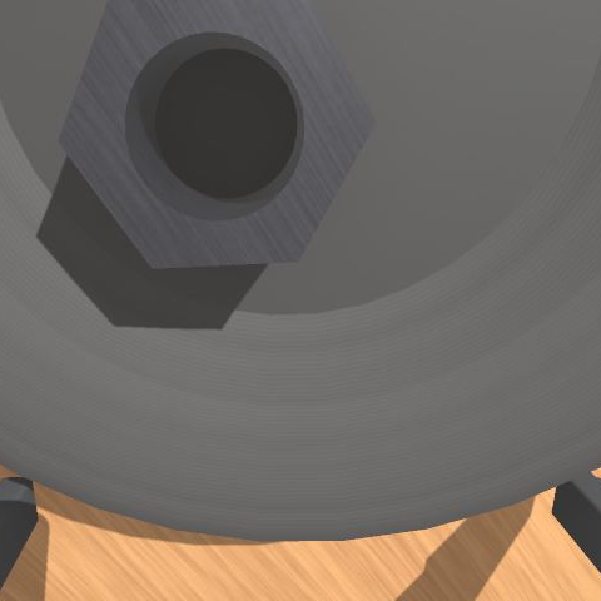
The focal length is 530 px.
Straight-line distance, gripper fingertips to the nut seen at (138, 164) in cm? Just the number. 7.4
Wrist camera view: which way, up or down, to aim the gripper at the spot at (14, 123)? up
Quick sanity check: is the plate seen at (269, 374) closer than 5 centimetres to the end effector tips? Yes.
